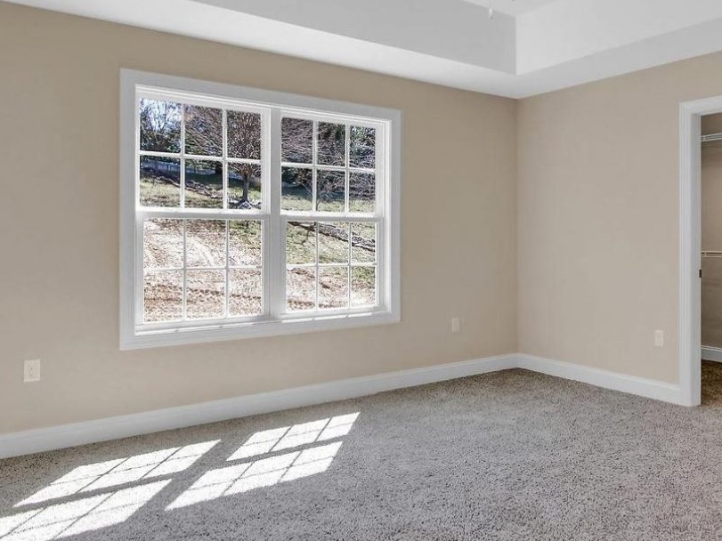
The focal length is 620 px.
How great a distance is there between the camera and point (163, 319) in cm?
409

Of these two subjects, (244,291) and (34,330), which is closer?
(34,330)

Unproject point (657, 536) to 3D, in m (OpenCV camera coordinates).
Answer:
(1.13, 1.02, 2.25)

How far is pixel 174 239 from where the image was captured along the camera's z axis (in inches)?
161

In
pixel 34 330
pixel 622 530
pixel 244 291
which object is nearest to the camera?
pixel 622 530

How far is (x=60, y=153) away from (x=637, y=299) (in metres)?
3.81

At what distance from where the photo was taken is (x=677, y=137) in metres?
3.99

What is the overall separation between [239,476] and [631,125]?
11.4 ft

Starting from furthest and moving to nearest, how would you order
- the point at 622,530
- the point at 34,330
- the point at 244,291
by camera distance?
the point at 244,291 > the point at 34,330 > the point at 622,530

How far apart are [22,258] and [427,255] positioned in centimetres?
265

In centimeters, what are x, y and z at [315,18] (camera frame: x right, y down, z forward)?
(-25, -148, 368)

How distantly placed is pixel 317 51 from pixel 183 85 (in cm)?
86

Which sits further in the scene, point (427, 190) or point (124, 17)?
point (427, 190)

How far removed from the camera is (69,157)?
3.71m

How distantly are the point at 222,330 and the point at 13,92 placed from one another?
1.71 metres

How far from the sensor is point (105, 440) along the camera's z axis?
150 inches

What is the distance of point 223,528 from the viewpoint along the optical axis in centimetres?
259

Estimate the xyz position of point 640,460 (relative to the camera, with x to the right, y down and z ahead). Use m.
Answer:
(1.44, 0.99, 3.05)

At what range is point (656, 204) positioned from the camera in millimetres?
4155

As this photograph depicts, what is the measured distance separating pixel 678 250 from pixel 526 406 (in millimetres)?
1515

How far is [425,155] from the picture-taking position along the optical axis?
487 cm

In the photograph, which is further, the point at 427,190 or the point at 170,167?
the point at 427,190

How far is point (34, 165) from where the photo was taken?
11.9 feet
